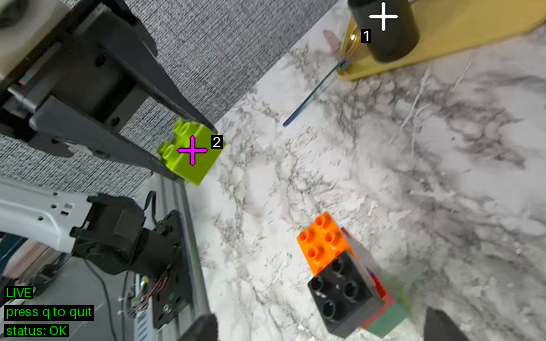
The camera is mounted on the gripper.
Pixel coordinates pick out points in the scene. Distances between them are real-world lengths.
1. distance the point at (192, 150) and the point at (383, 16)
35.5 centimetres
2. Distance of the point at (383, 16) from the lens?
40.4 centimetres
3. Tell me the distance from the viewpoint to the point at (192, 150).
18.8 centimetres
